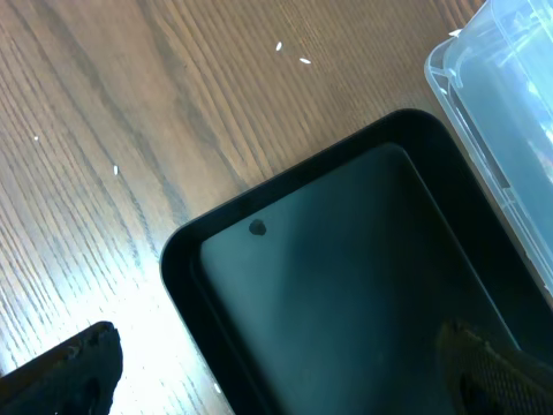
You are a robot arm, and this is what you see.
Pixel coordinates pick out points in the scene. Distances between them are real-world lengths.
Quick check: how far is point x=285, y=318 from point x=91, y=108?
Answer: 195 mm
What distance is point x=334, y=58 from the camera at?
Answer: 271 mm
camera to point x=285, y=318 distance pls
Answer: 248 mm
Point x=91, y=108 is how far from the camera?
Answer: 257 mm
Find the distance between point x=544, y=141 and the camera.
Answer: 269 mm
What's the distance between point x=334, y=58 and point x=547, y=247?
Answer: 203 mm
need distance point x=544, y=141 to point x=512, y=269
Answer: 104 mm
